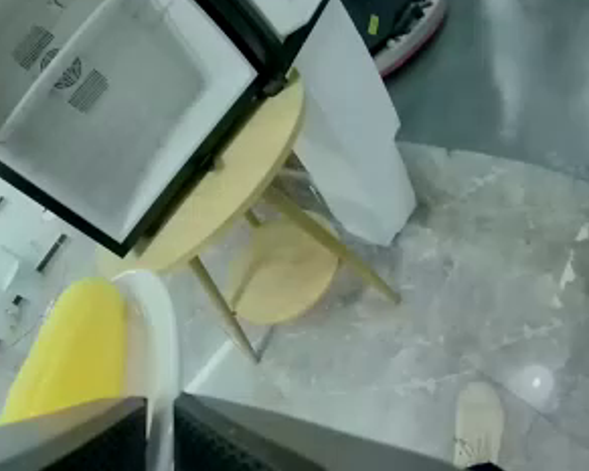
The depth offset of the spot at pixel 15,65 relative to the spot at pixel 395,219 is -71 cm.
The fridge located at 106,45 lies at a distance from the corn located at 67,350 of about 65 cm.
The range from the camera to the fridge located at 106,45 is 48 cm.
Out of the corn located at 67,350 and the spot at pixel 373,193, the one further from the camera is the spot at pixel 373,193.
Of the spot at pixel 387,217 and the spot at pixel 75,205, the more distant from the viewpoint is the spot at pixel 387,217.
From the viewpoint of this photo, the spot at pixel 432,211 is 111 cm away.
